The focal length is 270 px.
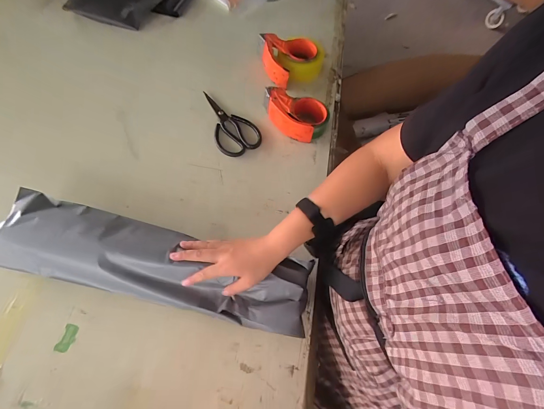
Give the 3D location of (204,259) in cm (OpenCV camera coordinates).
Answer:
(-10.9, 8.9, 44.6)

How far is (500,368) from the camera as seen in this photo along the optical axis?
0.181 m

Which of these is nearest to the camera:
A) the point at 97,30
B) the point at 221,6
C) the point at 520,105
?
the point at 520,105

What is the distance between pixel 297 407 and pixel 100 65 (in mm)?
1079

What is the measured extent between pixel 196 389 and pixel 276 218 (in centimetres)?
31.9

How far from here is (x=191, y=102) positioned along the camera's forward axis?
0.664 meters

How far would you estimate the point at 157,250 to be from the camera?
45.9 cm

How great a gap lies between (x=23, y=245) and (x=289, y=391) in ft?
1.618

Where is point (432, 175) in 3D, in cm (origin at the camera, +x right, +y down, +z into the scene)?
(15.2, -2.8, 26.1)

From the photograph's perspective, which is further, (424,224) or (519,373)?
(424,224)

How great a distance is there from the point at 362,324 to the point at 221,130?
51.4cm

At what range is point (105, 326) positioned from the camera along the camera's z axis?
454 millimetres

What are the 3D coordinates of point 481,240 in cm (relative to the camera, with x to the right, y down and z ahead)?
(15.0, 2.6, 19.7)

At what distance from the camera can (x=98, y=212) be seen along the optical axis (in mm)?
490

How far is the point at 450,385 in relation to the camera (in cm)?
21.0

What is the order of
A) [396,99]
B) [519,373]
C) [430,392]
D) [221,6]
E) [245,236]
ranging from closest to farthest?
[519,373] < [430,392] < [245,236] < [221,6] < [396,99]

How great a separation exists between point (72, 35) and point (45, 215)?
672mm

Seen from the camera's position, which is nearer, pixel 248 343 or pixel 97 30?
pixel 248 343

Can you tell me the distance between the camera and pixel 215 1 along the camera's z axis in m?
0.937

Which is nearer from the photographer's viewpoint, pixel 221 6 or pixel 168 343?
pixel 168 343

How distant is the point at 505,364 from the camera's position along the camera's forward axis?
179 millimetres

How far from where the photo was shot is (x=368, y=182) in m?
0.406

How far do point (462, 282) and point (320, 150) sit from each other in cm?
48.5
